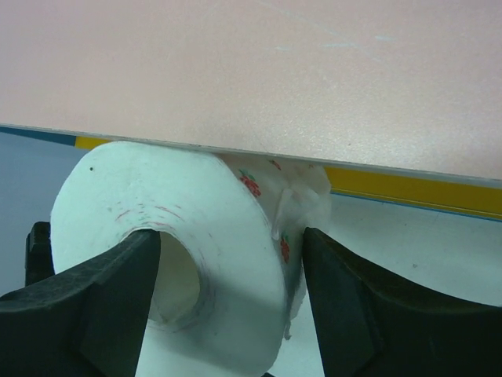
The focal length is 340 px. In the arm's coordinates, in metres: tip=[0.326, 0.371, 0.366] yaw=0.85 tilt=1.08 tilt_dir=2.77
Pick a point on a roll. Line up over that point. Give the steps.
Roll: pixel (230, 206)
Spot straight below the gripper: (378, 226)
Error right in the image ≈ 0.020 m (measured parallel to the ground, though from here the point appears left of the landing spot)
Error up in the image ≈ 0.009 m
Image right, in the arm's axes = (cos(yaw), sin(yaw)) = (cos(0.85), sin(0.85)) = (0.660, 0.751)
Image up, in the arm's axes = (-sin(yaw), cos(yaw)) = (-0.751, 0.660)
Move = error right · image right + error up · image up = 0.020 · (0.660, 0.751) + 0.009 · (-0.751, 0.660) = (0.006, 0.021) m
Target = tip + move = (0.326, 0.371) + (0.006, 0.021) = (0.332, 0.392) m
Distance to move = √(0.006² + 0.021²) = 0.022 m
Lined up to begin with (within 0.02 m)? 0.022 ≥ 0.02, so no
